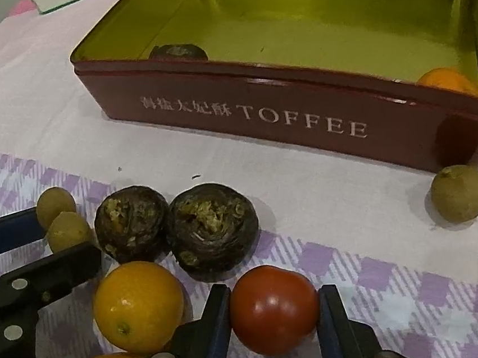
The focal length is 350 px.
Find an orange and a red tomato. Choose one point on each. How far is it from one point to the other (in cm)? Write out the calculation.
Orange: at (446, 79), depth ≈ 13.1 cm
Red tomato: at (274, 316), depth ≈ 10.5 cm
Gap across the image ≈ 11.8 cm
Depth gap = 13.1 - 10.5 = 2.6 cm
Total distance = sqrt(gap across the image^2 + depth gap^2) = sqrt(11.8^2 + 2.6^2) = 12.1 cm
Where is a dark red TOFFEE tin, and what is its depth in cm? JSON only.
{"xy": [274, 117], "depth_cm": 15.6}
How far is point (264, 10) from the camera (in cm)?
23.3
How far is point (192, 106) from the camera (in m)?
0.169
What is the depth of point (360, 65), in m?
0.191
